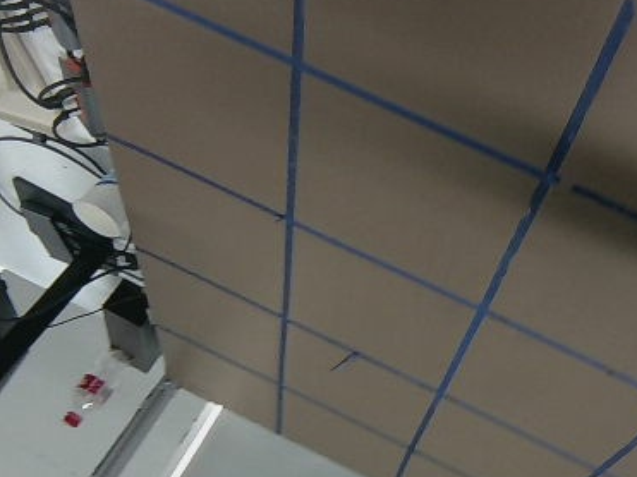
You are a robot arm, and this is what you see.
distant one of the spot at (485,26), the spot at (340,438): the spot at (340,438)
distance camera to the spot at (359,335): 41.4 inches
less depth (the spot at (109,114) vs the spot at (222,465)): the spot at (109,114)
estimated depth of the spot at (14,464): 100.2 inches
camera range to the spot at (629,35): 20.9 inches
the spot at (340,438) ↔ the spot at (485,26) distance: 37.3 inches
